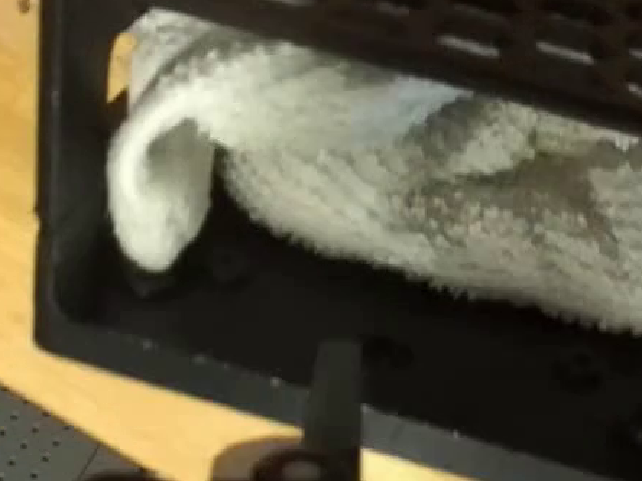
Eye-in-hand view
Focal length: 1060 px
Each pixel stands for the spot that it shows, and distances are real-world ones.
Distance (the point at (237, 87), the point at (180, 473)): 253 mm
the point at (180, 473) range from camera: 406 mm
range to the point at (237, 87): 184 mm
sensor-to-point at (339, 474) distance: 122 mm
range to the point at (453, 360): 196 mm
